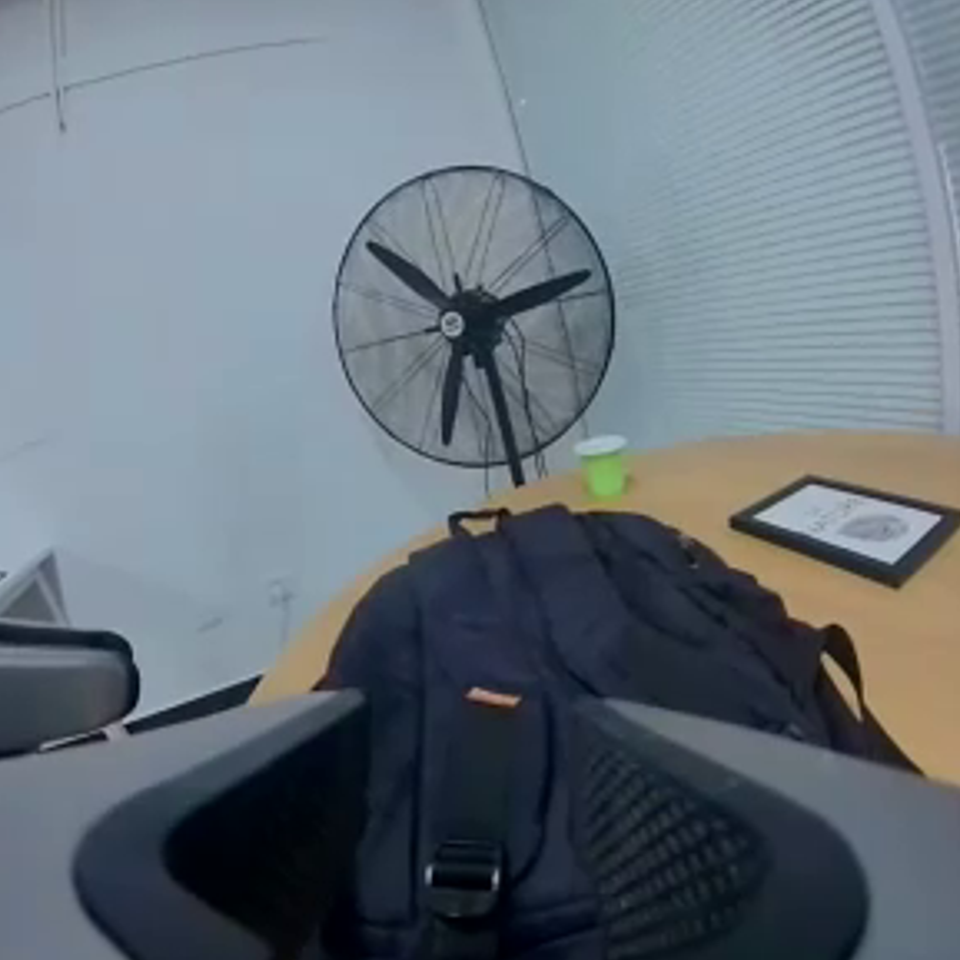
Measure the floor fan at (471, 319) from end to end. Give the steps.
True span ≈ 75.9 cm
Opposite edges: (426, 456), (520, 176)
Span in the image = √((520 - 426)² + (456 - 176)²) = 295 px
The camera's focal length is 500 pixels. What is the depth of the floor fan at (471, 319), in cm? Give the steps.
Depth = focal length · true span / span in the image = 500 · 75.9 / 295 = 128.6 cm
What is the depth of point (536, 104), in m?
1.285
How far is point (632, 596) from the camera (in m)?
0.384
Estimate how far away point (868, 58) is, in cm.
52.3
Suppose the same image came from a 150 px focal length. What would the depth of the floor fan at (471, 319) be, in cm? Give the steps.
Depth = focal length · true span / span in the image = 150 · 75.9 / 295 = 38.6 cm
